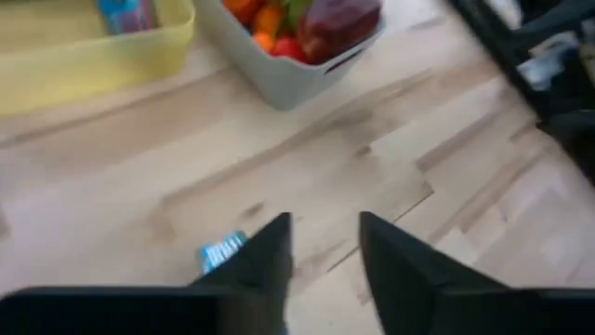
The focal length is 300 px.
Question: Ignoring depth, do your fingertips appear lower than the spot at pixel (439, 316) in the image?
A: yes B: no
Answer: B

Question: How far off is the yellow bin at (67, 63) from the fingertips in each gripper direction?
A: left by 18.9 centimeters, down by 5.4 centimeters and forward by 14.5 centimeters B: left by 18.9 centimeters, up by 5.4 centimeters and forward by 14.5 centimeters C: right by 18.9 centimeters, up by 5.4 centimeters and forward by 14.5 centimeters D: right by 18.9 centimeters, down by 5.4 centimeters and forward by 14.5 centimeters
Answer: B

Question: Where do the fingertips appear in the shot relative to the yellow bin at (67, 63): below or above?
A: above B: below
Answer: B

